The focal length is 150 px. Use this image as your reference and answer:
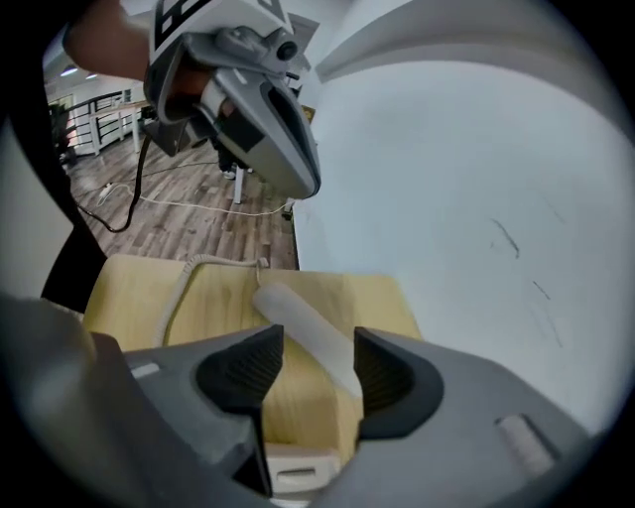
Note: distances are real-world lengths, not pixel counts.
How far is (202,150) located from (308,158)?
2500 mm

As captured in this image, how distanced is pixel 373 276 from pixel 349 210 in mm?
338

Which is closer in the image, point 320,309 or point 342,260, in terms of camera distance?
point 320,309

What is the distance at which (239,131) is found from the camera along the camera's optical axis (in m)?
0.068

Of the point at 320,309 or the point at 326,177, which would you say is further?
the point at 326,177

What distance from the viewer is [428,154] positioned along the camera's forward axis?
29.1 centimetres

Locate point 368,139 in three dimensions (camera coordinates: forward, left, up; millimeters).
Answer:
(510, -204, 456)

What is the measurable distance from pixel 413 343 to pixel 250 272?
23.3 centimetres

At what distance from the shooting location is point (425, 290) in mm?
285

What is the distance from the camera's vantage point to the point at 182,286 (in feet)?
0.562

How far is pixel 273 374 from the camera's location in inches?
3.54

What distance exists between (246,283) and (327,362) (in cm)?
17.1

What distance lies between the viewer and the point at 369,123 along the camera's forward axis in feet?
1.656

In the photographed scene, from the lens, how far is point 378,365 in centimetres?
7.3

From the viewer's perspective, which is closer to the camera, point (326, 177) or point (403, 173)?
point (403, 173)

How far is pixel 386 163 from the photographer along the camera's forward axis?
1.391ft

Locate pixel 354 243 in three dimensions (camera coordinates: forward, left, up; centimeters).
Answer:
(53.9, -13.3, 2.9)

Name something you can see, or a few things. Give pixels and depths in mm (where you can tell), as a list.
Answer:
- handset (304,327): 209 mm
- coiled cord (180,287)
